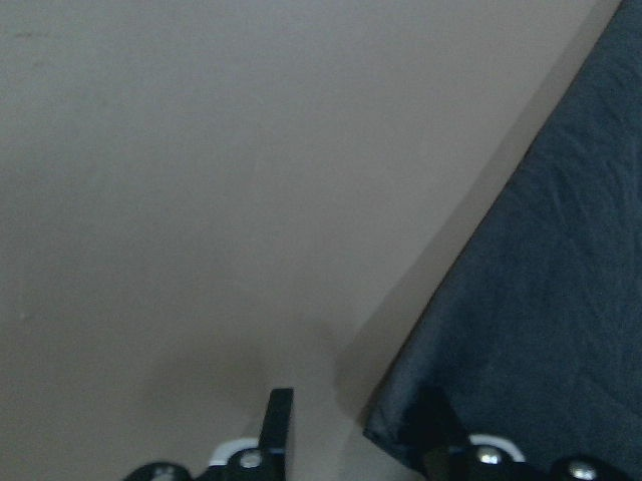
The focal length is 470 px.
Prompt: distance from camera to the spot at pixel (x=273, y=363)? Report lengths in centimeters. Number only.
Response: 15.6

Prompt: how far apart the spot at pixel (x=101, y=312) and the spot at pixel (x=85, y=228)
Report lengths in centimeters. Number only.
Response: 2.6

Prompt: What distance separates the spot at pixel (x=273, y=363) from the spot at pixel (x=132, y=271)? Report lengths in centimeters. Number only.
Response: 5.4

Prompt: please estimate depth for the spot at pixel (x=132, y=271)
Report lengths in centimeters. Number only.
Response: 14.5

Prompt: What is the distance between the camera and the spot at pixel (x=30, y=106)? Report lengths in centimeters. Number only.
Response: 13.9

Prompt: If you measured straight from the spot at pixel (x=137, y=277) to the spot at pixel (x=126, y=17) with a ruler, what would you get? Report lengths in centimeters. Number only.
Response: 8.3

